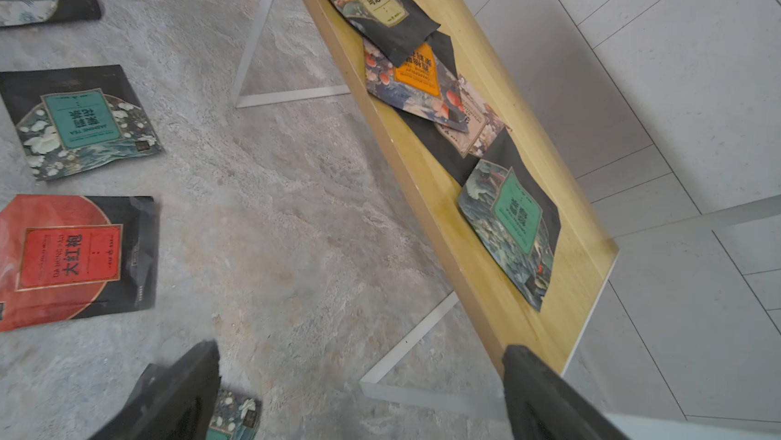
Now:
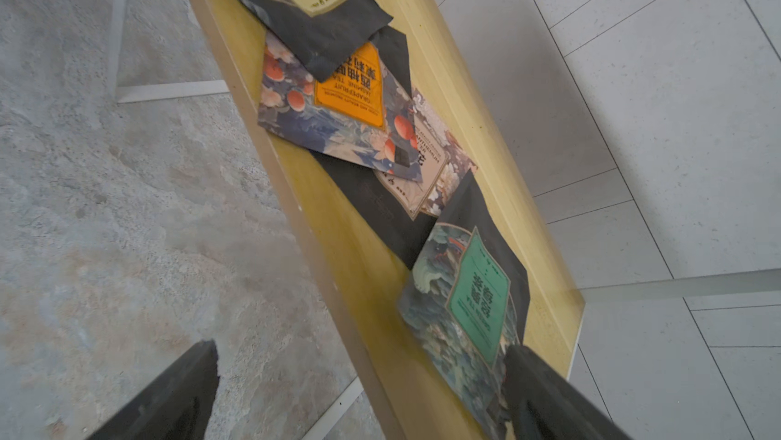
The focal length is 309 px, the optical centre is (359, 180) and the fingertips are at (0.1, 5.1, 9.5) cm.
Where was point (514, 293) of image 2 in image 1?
[546, 218]
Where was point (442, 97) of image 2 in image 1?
[481, 82]
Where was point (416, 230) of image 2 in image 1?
[466, 164]
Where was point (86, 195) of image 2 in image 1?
[222, 170]
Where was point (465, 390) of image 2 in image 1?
[508, 266]
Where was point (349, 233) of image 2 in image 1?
[422, 159]
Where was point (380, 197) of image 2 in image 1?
[440, 141]
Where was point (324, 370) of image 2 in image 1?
[392, 314]
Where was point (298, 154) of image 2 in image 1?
[388, 110]
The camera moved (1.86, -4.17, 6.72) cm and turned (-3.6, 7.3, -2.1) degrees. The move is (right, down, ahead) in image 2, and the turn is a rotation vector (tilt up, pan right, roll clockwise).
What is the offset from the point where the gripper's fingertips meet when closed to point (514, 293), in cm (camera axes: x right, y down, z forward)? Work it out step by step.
In image 1: (546, 218)
Lens distortion: small
Without the rotation = (546, 218) rotated by (3.6, -7.3, 2.1) degrees = (494, 202)
Parallax in y = 202 - 293 = -91 px
Pixels from centre = 202 - 180 = 22 px
Depth = (focal length × move down - pixels from centre × move ahead) / parallax = (309 × (-4.17) - 22 × 6.72) / (-91) = (-1288.53 - 147.84) / (-91) = -1436.37 / (-91) = 15.8 cm
Right of the camera ≈ 8.0 cm
Down from the camera ≈ 5.4 cm
From the fingertips = (right, down, depth) - fingertips = (8.0, 5.4, 15.8) - (0.1, 5.1, 9.5) = (7.9, 0.3, 6.3) cm
Would the fingertips close on that exact spot? no
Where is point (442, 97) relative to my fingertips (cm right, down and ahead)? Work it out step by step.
In image 1: (481, 82)
Lens distortion: small, but non-square pixels can throw off triangulation
Depth ≈ 20.6 cm
Right of the camera ≈ 5.6 cm
Down from the camera ≈ -5.1 cm
From the fingertips = (right, down, depth) - fingertips = (5.6, -5.1, 20.6) - (0.1, 5.1, 9.5) = (5.5, -10.2, 11.1) cm
Would the fingertips close on that exact spot? no
